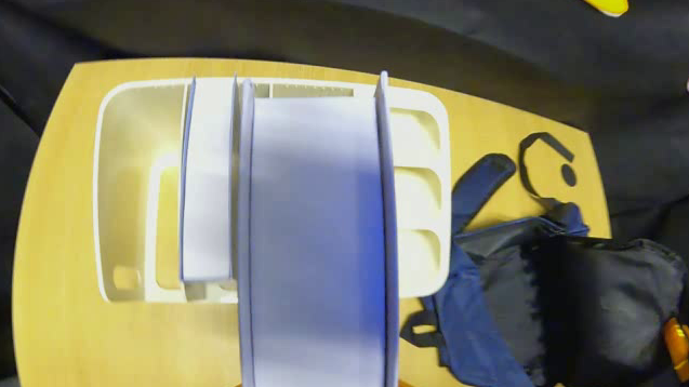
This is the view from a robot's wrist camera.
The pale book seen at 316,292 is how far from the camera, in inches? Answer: 3.5
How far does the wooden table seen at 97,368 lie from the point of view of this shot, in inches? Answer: 12.0
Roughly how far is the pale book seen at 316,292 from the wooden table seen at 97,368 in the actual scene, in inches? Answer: 17.3
